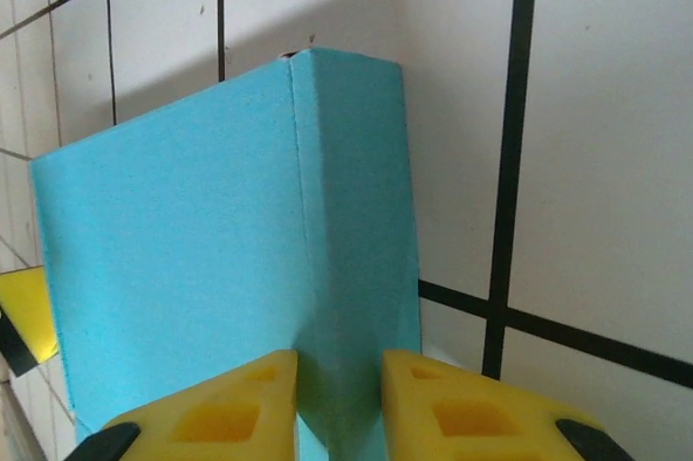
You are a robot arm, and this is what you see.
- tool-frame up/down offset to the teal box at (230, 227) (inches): 0.8 up
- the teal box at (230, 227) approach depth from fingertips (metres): 0.024
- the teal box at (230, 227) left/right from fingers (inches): 1.0 left
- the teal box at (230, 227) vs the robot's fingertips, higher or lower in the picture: higher
